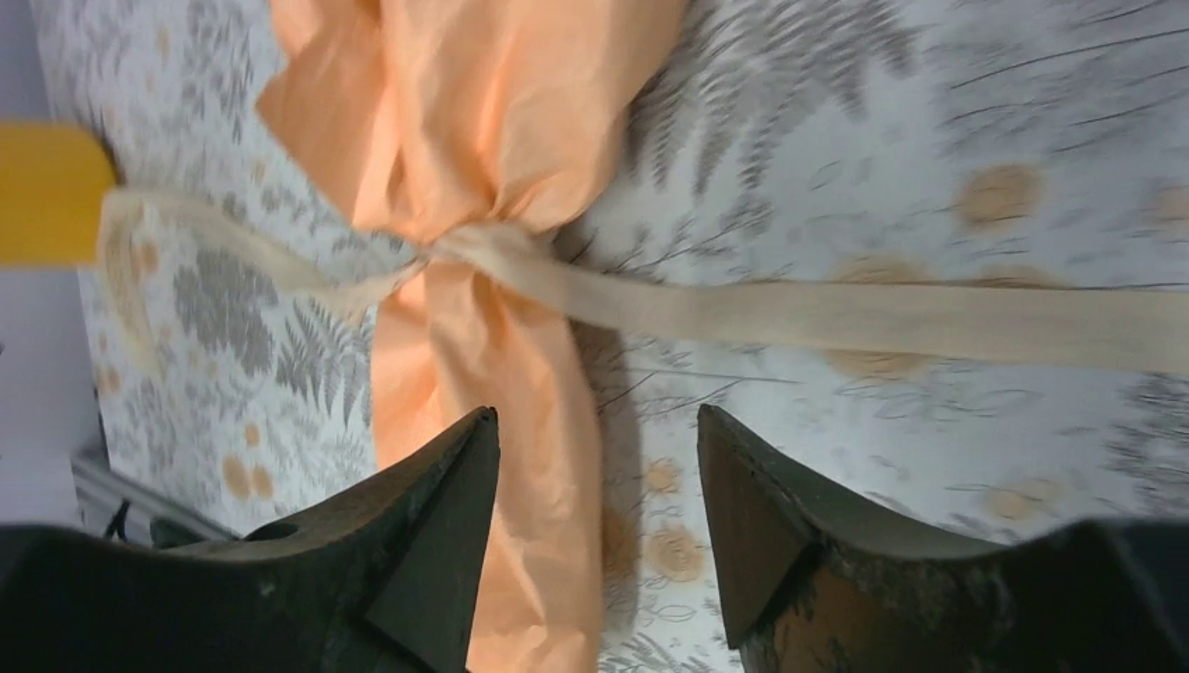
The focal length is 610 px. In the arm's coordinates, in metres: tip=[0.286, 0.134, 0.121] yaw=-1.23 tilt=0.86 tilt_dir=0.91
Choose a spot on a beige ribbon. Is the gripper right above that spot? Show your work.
Beige ribbon: at (1078, 328)
Where the gripper would land: (754, 340)
Gap right in the image: about 0.106 m
Gap up in the image: about 0.013 m
Image right, in the arm's axes = (cos(yaw), sin(yaw)) = (cos(-1.23), sin(-1.23)) = (0.334, -0.942)
Image up, in the arm's axes = (-sin(yaw), cos(yaw)) = (0.942, 0.334)
Move = gap right * image right + gap up * image up = 0.106 * (0.334, -0.942) + 0.013 * (0.942, 0.334) = (0.048, -0.096) m
New position = tip + move = (0.286, 0.134) + (0.048, -0.096) = (0.334, 0.038) m
Length of the move = sqrt(0.048^2 + (-0.096)^2) = 0.107 m
Lined up (within 0.02 m)? 0.107 >= 0.02, so no
